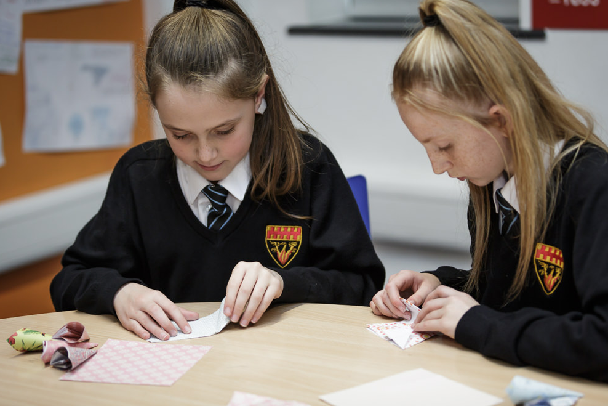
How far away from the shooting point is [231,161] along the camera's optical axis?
1363mm

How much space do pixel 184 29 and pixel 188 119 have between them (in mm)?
190

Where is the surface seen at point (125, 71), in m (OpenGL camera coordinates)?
(-0.77, 0.56, -2.80)

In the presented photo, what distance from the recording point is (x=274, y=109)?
142 centimetres

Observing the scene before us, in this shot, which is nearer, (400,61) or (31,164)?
(400,61)

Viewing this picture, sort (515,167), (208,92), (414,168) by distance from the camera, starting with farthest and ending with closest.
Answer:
(414,168) → (208,92) → (515,167)

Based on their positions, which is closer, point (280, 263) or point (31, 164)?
point (280, 263)

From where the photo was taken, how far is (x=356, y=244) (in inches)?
54.7

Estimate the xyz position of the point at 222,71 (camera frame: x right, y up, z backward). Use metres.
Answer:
(-0.16, 0.26, -1.27)

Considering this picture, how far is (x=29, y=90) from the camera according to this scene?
2.48m

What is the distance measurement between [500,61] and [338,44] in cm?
188

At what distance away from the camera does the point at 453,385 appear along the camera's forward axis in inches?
35.5

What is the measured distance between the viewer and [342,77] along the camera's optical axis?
2.85 metres

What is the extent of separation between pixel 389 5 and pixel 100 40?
1.28 metres

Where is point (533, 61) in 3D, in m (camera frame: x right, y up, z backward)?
(0.38, 0.23, -1.06)

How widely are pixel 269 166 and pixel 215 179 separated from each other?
12cm

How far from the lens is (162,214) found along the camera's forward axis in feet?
4.76

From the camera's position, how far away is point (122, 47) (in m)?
2.80

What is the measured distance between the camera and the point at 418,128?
3.52 ft

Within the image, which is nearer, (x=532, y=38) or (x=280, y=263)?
(x=280, y=263)

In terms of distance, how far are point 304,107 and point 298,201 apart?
162cm

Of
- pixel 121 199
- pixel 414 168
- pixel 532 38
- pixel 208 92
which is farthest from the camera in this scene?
pixel 414 168

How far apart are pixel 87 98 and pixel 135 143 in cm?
33
